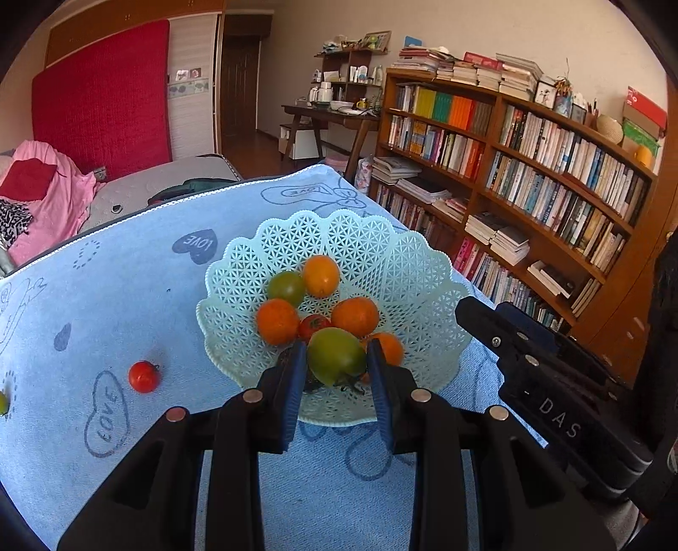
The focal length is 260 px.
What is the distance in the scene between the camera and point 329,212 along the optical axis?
1.234ft

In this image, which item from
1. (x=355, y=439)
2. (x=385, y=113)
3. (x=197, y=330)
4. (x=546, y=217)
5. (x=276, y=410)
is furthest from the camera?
(x=385, y=113)

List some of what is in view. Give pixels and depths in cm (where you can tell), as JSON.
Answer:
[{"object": "tall bookshelf", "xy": [529, 169], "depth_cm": 89.1}, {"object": "green tomato", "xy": [334, 364], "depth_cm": 11.4}, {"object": "small red tomato", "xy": [313, 326]}, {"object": "pale mint lattice basket", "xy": [423, 271], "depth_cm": 24.4}, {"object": "blue towel", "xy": [126, 296], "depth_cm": 22.3}]

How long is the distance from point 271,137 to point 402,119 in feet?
10.603

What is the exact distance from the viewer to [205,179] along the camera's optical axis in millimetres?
863

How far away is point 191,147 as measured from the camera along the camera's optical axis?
8.145ft

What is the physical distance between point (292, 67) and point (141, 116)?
7.027ft

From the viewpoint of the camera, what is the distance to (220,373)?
189 millimetres

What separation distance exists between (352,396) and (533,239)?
1.406m

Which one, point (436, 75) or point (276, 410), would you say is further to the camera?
point (436, 75)

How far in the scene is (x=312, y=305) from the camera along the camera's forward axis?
0.246m

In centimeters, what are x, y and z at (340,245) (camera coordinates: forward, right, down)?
(28.1, 0.5, -3.8)

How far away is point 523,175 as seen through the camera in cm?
93.1

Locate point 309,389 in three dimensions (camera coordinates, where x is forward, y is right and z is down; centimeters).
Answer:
(17.1, -1.9, 7.7)

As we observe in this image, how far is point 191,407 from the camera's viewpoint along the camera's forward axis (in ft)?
0.533

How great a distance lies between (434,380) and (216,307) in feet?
0.549

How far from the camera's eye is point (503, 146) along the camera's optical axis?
928 mm

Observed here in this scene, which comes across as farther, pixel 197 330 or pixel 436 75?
pixel 436 75
